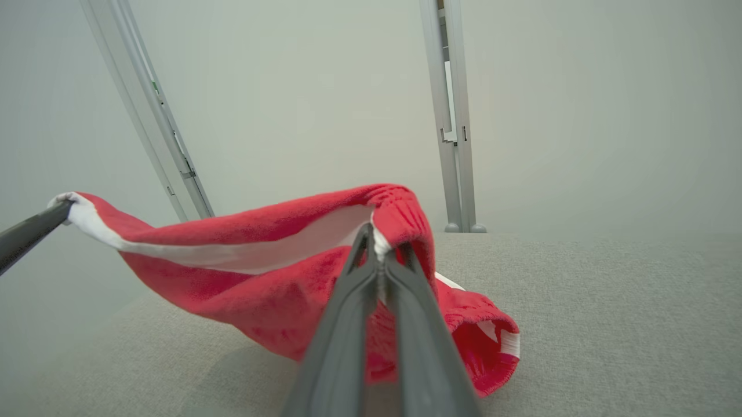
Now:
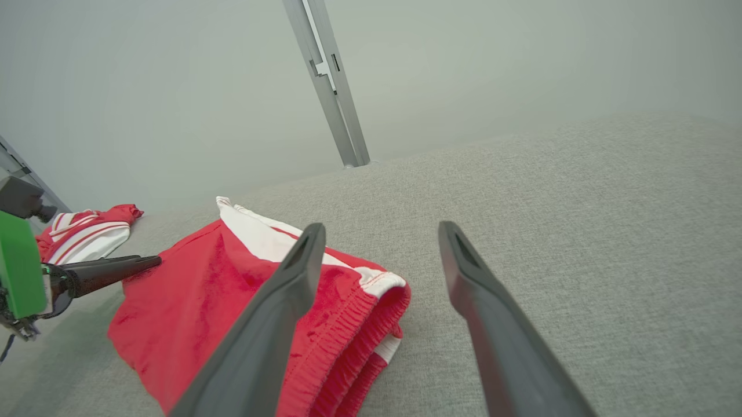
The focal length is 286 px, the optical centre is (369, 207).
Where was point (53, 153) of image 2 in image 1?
[215, 165]
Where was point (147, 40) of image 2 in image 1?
[312, 96]
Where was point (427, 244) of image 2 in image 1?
[565, 335]
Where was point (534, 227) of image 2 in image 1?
[684, 347]
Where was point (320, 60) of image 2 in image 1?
[449, 129]
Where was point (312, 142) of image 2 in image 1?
[424, 197]
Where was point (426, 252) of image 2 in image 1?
[564, 343]
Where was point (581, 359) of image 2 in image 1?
out of view
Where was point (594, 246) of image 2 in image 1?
out of view
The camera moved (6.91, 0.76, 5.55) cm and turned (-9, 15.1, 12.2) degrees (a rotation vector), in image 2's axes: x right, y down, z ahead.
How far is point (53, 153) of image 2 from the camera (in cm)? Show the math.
Match in image 1: (215, 165)
Lens distortion: too large to triangulate
Depth ≈ 82.5 cm
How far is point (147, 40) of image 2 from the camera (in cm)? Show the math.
Match in image 1: (312, 96)
Lens distortion: too large to triangulate
Depth ≈ 63.1 cm
